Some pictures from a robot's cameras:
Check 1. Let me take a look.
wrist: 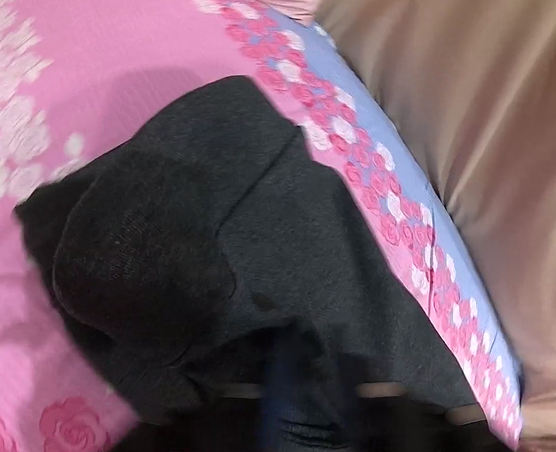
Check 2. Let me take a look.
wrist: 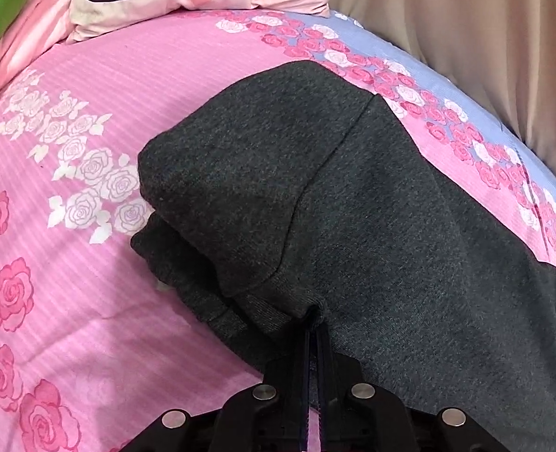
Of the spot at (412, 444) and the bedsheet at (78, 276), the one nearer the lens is the spot at (412, 444).
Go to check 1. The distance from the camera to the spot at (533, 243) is 11.9 in.
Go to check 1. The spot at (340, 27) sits 14.5 in from the camera.
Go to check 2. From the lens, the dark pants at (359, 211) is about 4.7 in away.
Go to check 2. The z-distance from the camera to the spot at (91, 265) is 4.6 in.
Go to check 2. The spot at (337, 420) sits 2.5 in from the camera.
